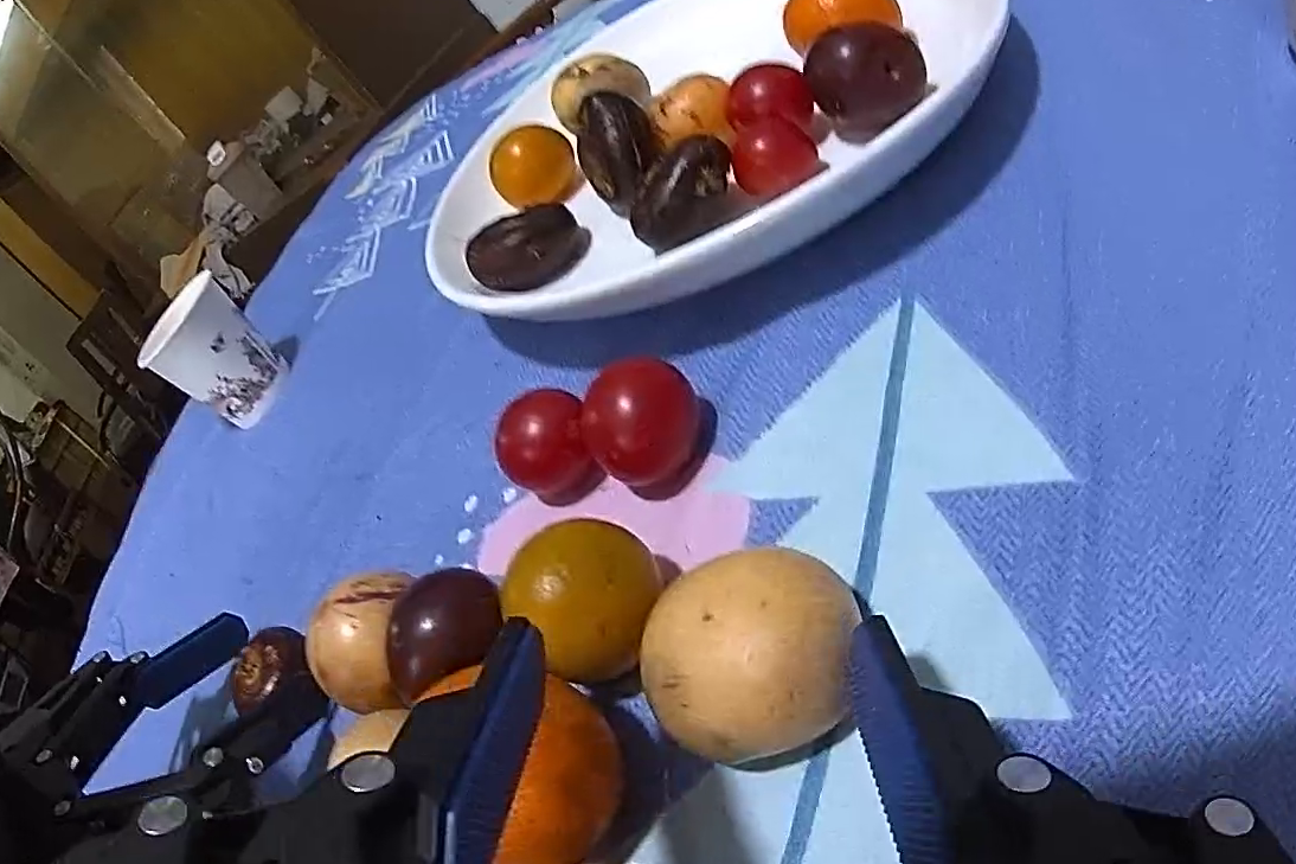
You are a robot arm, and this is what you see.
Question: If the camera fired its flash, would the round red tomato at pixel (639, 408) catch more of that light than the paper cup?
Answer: yes

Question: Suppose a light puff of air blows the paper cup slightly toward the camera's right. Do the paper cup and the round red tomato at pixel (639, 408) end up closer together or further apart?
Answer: closer together

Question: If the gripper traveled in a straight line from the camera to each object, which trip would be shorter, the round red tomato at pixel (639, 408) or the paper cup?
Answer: the round red tomato

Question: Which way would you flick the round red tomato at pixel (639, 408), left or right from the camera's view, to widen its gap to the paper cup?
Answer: right

